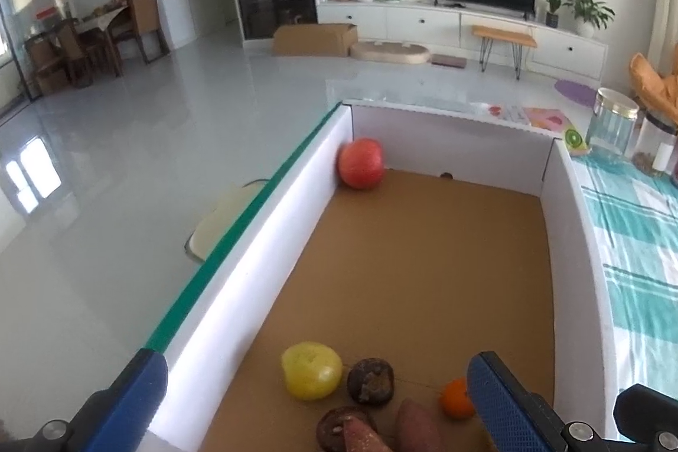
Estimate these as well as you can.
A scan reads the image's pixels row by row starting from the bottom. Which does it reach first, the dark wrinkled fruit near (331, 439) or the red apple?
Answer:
The dark wrinkled fruit.
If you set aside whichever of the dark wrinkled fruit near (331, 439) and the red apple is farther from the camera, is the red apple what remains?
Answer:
No.
